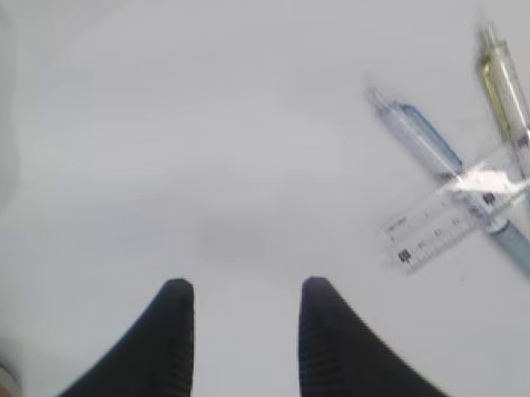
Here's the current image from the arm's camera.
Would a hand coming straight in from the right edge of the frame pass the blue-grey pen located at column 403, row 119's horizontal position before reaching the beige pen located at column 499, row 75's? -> no
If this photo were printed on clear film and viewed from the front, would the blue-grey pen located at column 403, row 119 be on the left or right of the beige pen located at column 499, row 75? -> left
